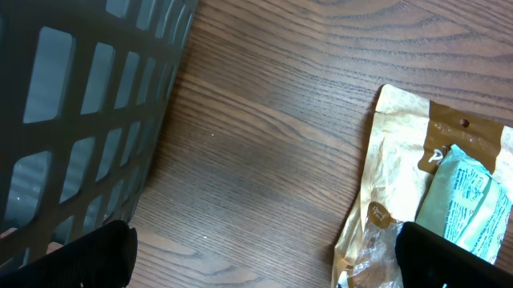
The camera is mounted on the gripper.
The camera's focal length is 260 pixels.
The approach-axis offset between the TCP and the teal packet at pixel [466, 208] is 8.2 cm.
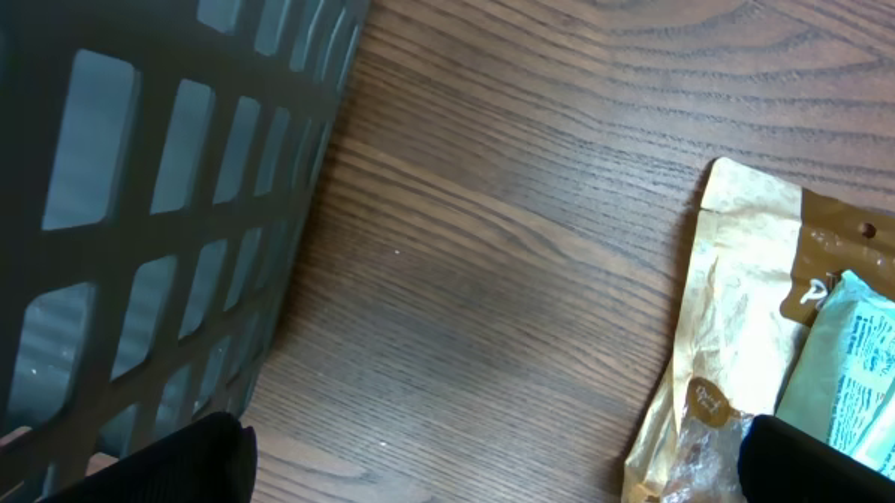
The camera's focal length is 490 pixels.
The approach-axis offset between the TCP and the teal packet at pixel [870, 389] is 8.2 cm.
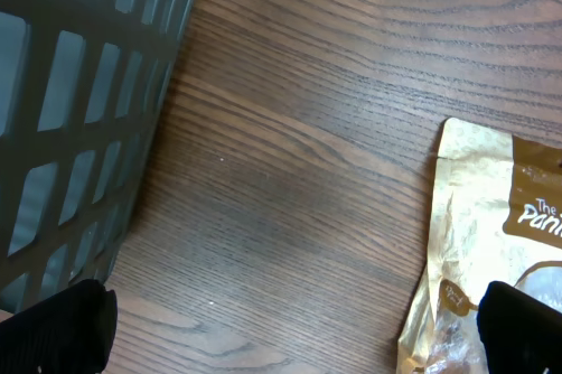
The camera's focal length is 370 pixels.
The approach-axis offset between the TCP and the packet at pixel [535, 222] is 12.1 cm.
